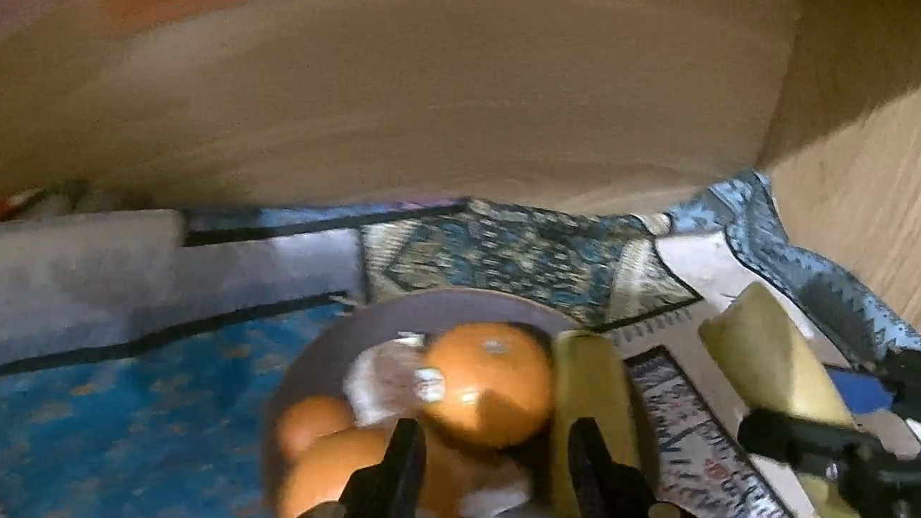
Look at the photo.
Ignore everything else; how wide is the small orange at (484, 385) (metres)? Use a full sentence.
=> A gripper closing on the small orange at (484, 385) needs an opening of about 0.060 m.
